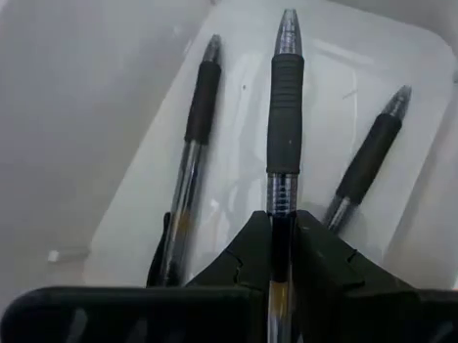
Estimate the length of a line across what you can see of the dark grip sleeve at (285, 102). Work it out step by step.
Actual size ≈ 3.5 cm
Edges: (283, 173), (287, 54)
Apparent size = √((287 − 283)² + (173 − 54)²) = 119 px
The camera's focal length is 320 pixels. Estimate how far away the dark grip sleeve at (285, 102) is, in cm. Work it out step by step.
Distance = focal length × actual size ÷ apparent size = 320 × 3.5 ÷ 119 = 9.4 cm
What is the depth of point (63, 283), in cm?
14.2
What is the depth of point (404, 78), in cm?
14.3
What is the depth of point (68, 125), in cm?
11.9
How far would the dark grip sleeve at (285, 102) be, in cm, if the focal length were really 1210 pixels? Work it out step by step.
Distance = focal length × actual size ÷ apparent size = 1210 × 3.5 ÷ 119 = 35.6 cm
